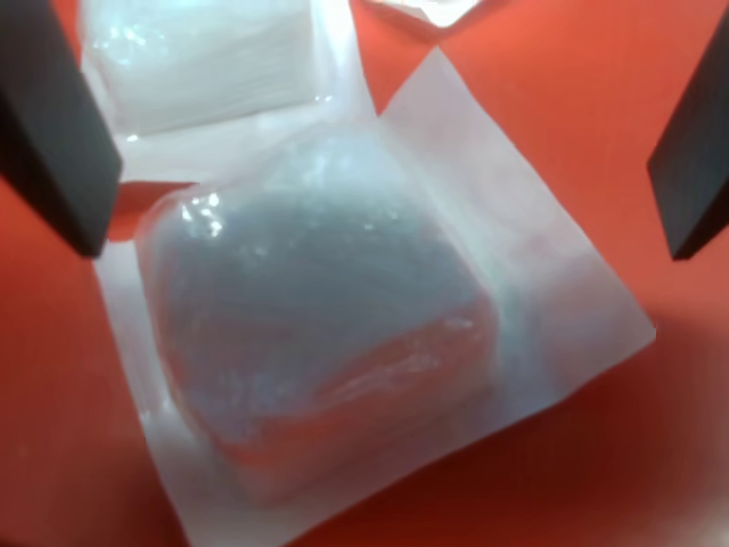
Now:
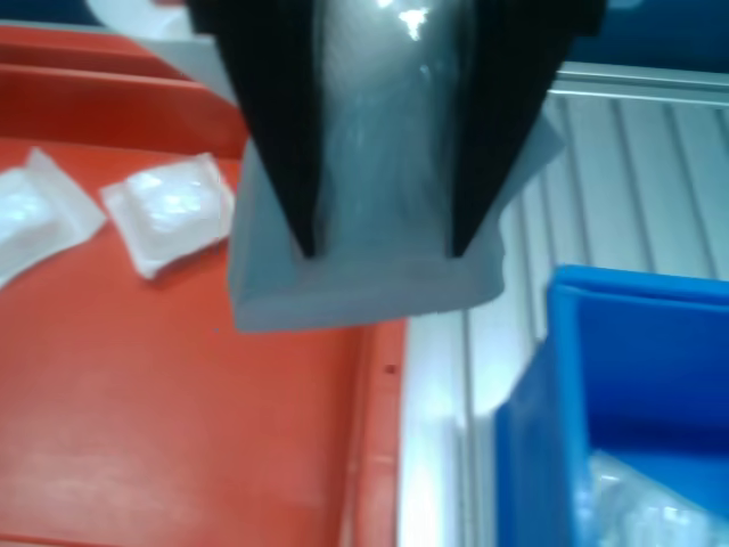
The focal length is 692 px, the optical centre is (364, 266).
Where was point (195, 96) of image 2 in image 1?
out of view
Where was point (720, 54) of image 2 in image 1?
out of view
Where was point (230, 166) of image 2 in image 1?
out of view
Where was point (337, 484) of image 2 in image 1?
out of view
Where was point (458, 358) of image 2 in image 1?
out of view
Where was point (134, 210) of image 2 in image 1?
out of view
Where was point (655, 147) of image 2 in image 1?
out of view
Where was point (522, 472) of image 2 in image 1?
out of view
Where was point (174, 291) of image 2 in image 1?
out of view
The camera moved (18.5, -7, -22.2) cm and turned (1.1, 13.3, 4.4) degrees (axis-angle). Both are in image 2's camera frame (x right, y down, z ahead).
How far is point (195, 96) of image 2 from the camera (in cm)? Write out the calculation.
Match in image 1: out of view, so can't triangulate
Estimated depth: about 42.2 cm
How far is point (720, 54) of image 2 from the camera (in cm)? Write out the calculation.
Match in image 1: out of view, so can't triangulate
Estimated depth: about 54.2 cm
